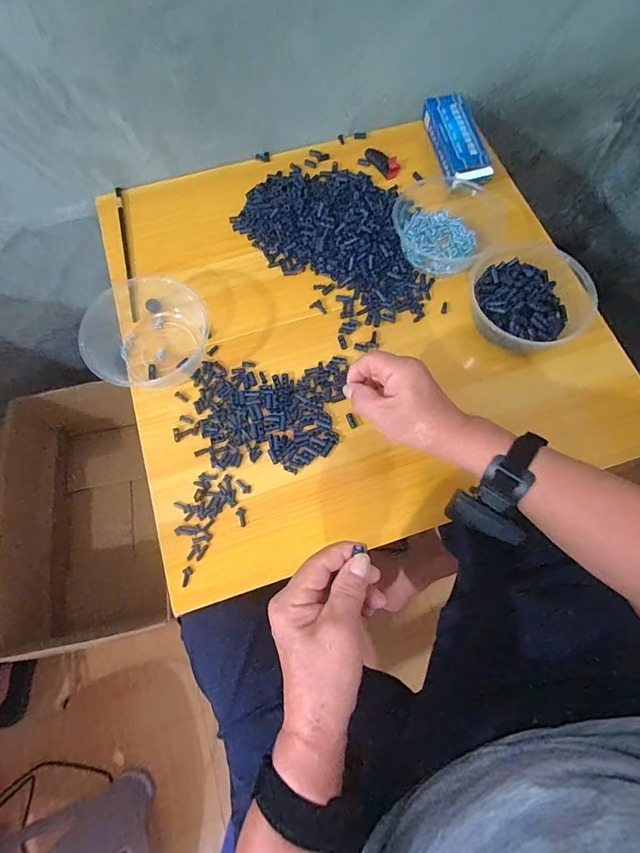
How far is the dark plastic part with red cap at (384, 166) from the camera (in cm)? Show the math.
Edges: (368, 148), (397, 174)
Actual size ≈ 5.8 cm
Size in pixels = √((397 − 368)² + (174 − 148)²) = 39 px
Focal length ≈ 420 px
Depth = focal length × actual size / size in pixels = 420 × 5.8 / 39 = 62.5 cm
